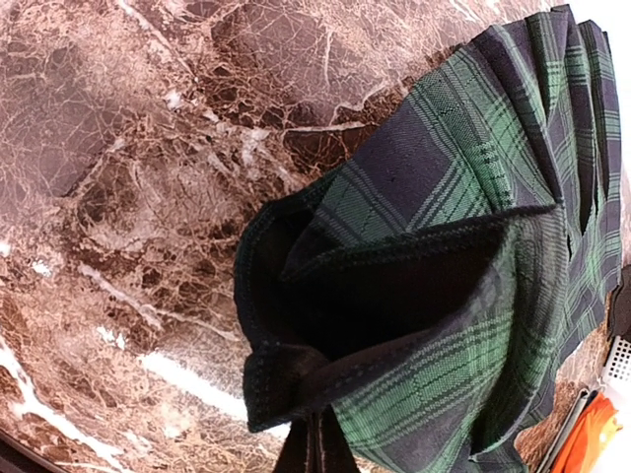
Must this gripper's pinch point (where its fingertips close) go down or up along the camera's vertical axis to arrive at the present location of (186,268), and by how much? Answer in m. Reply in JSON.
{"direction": "up", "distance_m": 0.040}

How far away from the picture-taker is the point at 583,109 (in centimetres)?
22.4

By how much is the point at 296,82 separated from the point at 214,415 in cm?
17.7

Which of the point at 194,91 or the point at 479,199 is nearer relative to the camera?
the point at 194,91

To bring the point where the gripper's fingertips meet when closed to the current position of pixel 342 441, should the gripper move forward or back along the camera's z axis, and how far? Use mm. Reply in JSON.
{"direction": "back", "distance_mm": 24}

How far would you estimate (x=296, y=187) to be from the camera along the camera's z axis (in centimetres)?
16.5

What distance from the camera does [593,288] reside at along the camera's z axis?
0.967 feet

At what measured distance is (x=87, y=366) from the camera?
0.422 ft

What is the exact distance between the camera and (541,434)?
34.6 centimetres

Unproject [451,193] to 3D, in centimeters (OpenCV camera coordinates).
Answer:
(7.7, -2.4, 17.0)

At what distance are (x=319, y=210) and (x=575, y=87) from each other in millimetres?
278

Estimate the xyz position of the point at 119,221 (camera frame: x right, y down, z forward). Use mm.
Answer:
(-82, -7, 132)

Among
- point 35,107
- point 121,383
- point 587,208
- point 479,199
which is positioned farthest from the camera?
point 587,208

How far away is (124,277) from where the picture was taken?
135mm

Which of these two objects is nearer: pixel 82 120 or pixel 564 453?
pixel 82 120

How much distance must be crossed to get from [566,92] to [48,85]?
14.43 inches

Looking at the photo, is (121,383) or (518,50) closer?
(121,383)

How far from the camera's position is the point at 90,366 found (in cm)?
12.9

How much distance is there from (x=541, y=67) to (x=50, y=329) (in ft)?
1.171

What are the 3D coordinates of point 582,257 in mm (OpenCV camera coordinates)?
(284, 20, 268)

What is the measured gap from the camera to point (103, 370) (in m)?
0.132

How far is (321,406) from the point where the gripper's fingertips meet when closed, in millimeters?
16

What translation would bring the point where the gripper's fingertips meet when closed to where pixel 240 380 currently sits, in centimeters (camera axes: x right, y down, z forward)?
(-3.7, 1.9, 6.8)

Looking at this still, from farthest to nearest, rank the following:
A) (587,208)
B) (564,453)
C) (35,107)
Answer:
1. (564,453)
2. (587,208)
3. (35,107)

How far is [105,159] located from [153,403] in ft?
0.389

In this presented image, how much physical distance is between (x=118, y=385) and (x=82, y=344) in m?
0.027

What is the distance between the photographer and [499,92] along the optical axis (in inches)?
7.31
